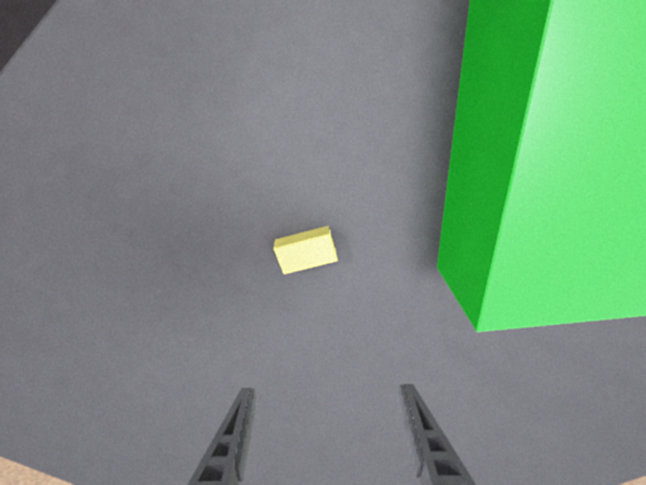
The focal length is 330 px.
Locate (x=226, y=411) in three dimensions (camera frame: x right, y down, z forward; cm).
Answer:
(-10.5, 18.4, 35.8)

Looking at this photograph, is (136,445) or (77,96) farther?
(136,445)

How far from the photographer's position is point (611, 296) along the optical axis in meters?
0.203

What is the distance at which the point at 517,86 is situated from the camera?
0.149 m

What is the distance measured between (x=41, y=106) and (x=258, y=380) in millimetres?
282

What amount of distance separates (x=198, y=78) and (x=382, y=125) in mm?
117

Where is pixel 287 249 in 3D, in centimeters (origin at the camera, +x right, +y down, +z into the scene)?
(-2.6, 0.5, 24.2)

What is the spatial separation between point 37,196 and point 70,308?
4.01 inches

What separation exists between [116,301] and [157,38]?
20.3 centimetres

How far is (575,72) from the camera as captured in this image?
0.450 ft

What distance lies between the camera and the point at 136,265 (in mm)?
259

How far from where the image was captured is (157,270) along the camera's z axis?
0.860 feet

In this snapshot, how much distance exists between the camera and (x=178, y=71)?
193 millimetres

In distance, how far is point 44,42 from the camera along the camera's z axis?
18.2cm

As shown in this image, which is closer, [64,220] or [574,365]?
[64,220]

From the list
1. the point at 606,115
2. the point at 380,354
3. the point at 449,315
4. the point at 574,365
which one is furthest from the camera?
the point at 574,365

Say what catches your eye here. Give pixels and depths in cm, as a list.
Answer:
- box (548,164): 15.7 cm
- block (305,250): 24.3 cm

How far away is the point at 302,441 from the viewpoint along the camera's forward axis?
15.61 inches
